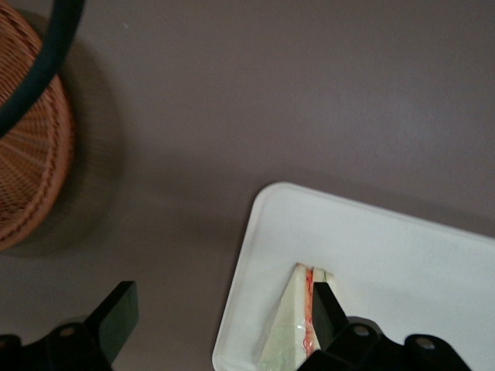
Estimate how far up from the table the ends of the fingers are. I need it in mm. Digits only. 185
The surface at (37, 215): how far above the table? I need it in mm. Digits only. 59
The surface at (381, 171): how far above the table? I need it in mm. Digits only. 0
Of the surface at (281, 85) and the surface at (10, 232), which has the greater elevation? surface at (10, 232)
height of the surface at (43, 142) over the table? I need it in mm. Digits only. 19
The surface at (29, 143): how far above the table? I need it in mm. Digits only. 19
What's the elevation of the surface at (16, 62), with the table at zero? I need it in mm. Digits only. 16
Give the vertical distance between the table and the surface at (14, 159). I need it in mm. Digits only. 17
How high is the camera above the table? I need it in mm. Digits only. 335
